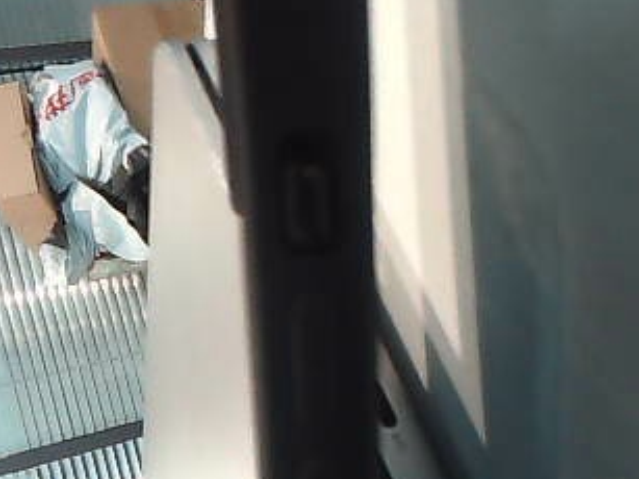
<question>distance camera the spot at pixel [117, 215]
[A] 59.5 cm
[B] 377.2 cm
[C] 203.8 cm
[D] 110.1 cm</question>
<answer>[C]</answer>
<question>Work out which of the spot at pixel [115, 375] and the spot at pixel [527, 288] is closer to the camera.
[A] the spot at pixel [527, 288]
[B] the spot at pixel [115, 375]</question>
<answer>[A]</answer>
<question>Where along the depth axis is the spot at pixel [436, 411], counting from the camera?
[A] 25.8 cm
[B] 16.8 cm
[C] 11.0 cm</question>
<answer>[B]</answer>
